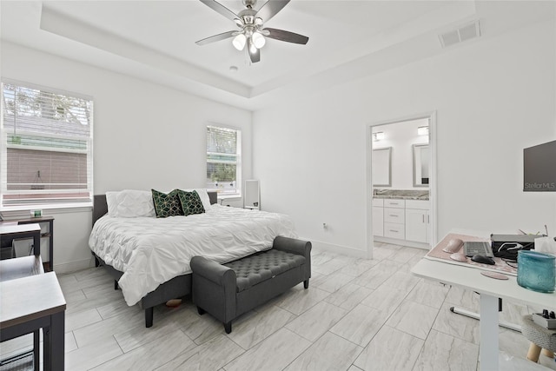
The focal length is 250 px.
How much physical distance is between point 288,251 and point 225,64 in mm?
2983

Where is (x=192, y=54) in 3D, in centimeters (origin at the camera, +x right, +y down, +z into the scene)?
(-123, -189, 354)

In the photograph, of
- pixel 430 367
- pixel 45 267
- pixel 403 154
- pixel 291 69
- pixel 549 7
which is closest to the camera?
pixel 430 367

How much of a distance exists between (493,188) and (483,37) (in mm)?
1739

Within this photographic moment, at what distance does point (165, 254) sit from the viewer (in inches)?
84.1

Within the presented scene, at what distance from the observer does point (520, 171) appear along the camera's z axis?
8.84 feet

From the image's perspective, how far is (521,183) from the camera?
270 centimetres

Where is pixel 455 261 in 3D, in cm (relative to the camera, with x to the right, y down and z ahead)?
(100, 43, 139)

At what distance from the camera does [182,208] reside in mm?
3656

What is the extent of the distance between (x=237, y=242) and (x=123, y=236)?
1.10 meters

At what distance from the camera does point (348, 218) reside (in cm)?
411

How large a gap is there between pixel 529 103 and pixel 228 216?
368 cm

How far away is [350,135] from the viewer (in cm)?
407

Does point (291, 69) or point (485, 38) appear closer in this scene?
point (485, 38)

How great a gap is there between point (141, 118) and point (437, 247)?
428cm

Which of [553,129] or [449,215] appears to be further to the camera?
[449,215]

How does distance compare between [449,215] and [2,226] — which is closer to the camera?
[2,226]

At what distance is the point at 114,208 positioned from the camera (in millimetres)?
3363

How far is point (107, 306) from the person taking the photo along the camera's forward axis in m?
2.42

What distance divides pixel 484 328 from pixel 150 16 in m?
3.83

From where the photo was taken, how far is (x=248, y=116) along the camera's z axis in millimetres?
5703

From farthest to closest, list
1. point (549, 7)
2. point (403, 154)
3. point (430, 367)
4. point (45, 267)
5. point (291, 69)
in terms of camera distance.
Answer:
1. point (403, 154)
2. point (291, 69)
3. point (45, 267)
4. point (549, 7)
5. point (430, 367)

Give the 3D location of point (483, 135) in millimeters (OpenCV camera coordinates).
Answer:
(2433, -597, 2918)
